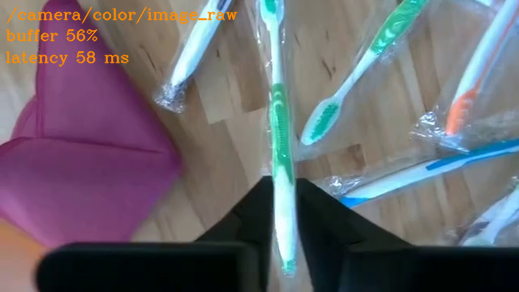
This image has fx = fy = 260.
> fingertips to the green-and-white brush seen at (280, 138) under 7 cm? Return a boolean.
true
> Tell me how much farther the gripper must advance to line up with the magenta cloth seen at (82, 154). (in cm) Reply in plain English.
Along the gripper's pointing direction, the magenta cloth seen at (82, 154) lies ahead of the fingertips by 4.4 cm.
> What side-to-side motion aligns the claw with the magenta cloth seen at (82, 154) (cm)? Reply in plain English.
To line the gripper up with the magenta cloth seen at (82, 154), it needs to move 11.4 cm left.
